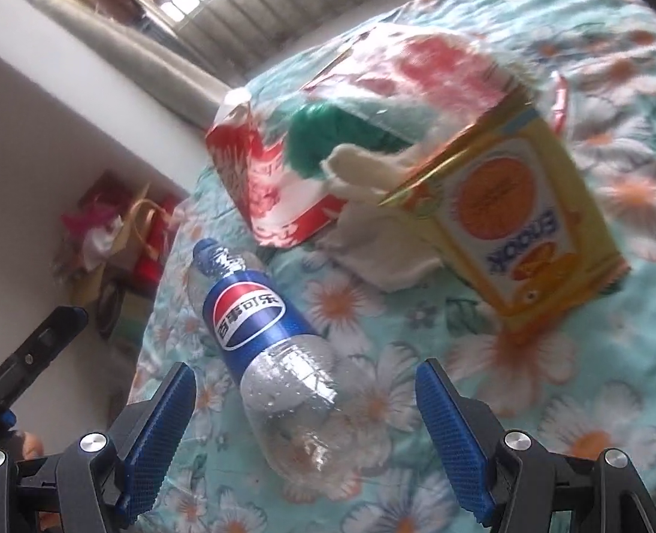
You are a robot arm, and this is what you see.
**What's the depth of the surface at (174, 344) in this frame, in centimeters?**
35.4 centimeters

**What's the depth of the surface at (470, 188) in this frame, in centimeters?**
15.9 centimeters

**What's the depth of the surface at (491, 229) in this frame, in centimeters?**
16.2 centimeters

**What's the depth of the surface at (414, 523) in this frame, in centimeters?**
15.8 centimeters

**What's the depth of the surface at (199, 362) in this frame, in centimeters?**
31.6 centimeters

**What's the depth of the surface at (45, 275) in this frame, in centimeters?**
118.1 centimeters

